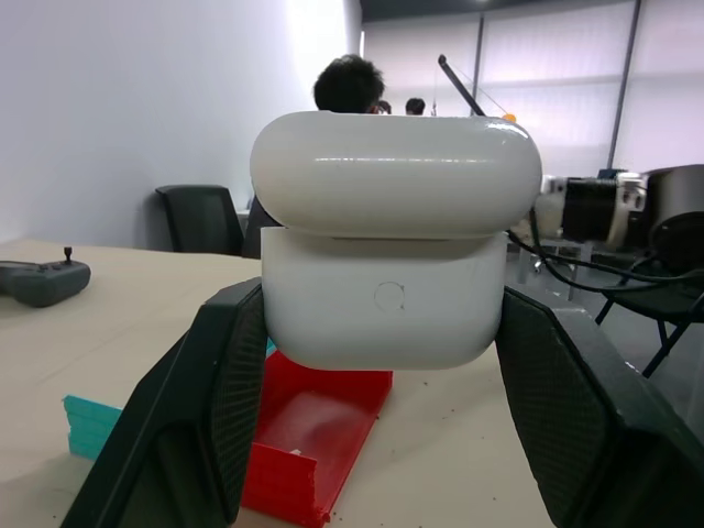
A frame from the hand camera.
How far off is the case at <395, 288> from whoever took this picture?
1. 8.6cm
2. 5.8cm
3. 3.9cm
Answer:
1
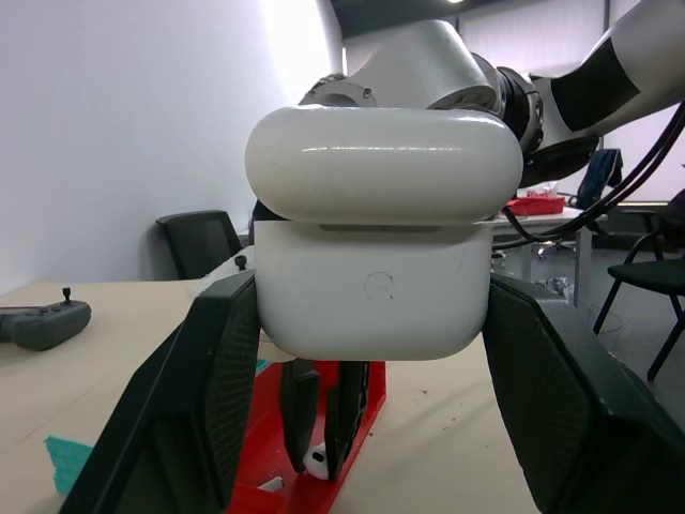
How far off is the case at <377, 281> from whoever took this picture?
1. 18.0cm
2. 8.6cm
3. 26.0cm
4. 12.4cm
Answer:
2
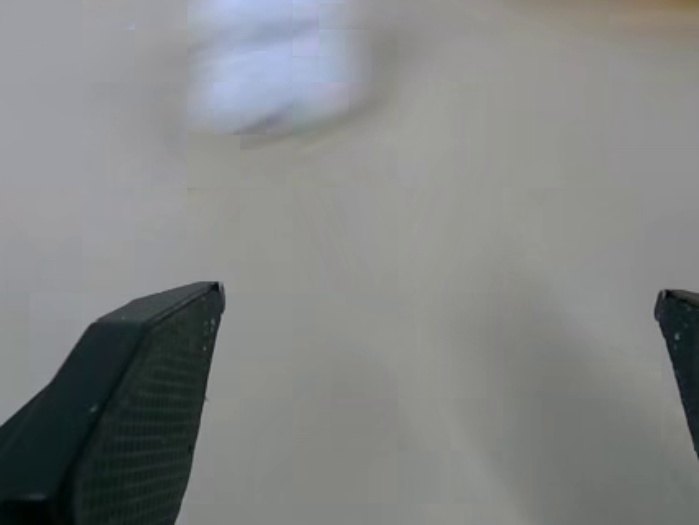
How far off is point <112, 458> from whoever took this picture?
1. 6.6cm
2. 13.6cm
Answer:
1
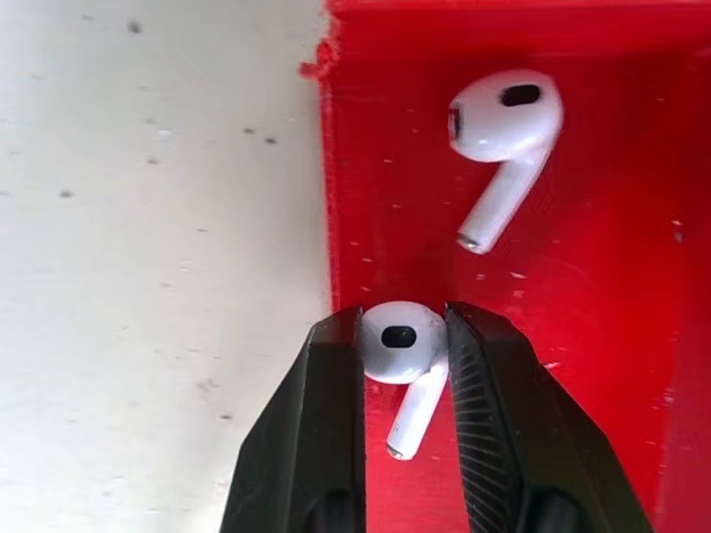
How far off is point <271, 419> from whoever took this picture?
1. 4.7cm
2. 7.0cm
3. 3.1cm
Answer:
2
